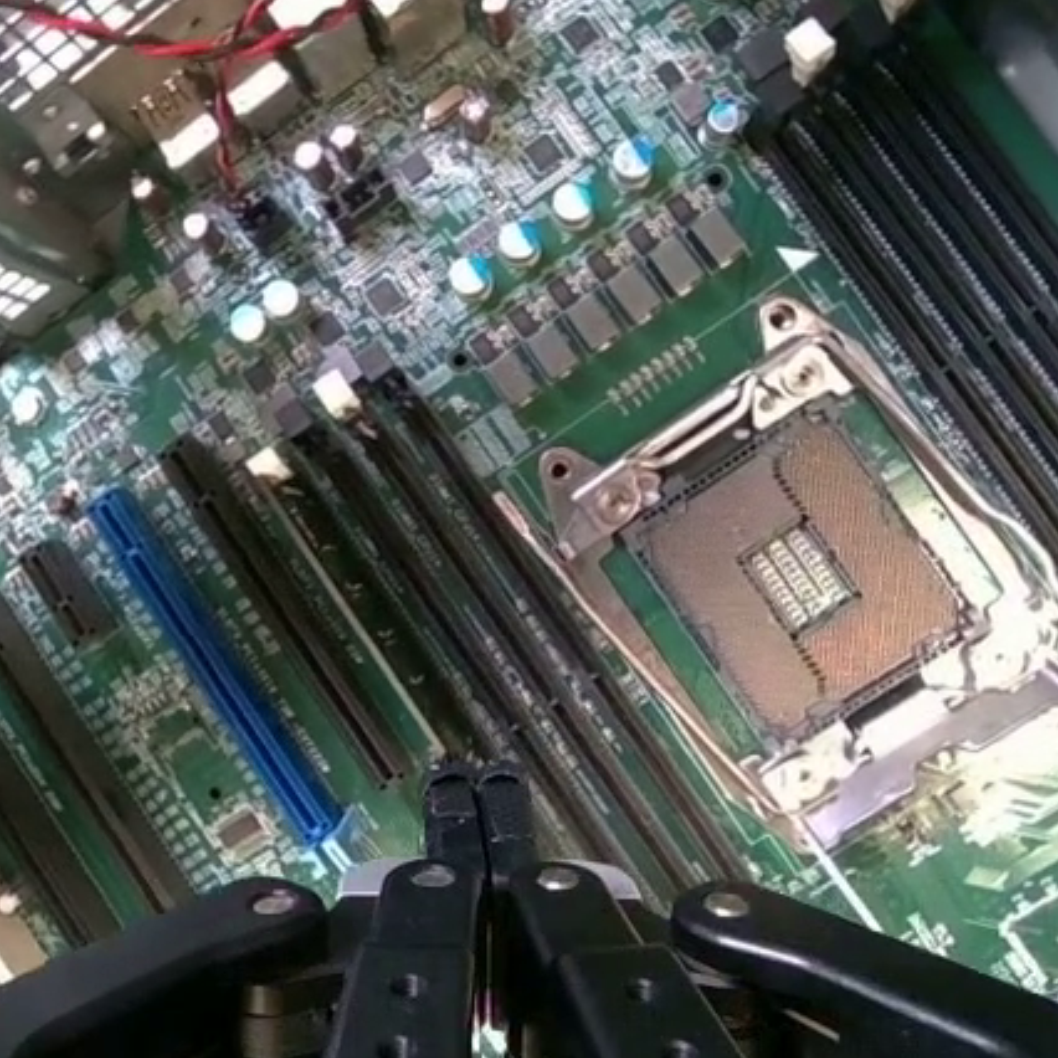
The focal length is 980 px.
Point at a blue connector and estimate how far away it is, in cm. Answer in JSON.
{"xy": [117, 517], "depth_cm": 21.6}
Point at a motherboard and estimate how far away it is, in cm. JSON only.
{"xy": [654, 403], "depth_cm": 21.0}
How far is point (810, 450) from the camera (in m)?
0.203
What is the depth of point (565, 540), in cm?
21.0
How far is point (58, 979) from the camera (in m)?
0.088
